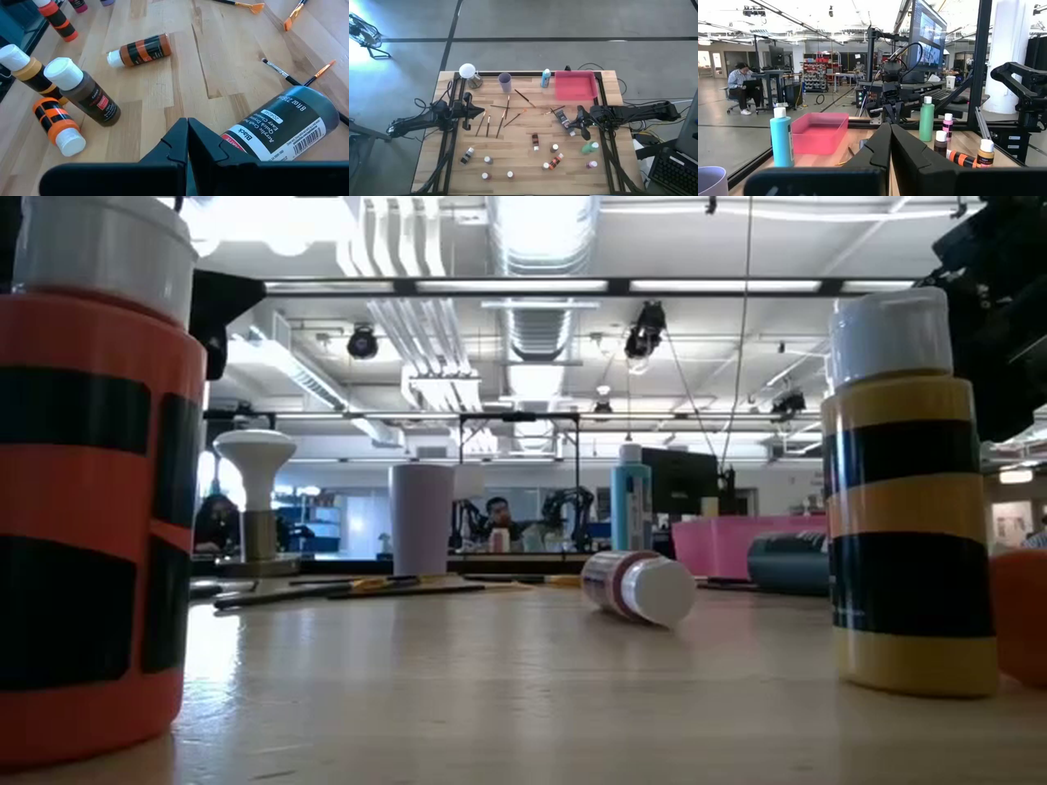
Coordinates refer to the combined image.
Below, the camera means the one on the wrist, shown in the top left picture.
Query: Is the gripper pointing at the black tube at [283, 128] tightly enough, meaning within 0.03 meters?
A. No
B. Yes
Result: A.
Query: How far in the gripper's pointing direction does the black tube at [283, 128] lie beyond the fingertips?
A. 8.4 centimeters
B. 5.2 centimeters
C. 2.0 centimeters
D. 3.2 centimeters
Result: C.
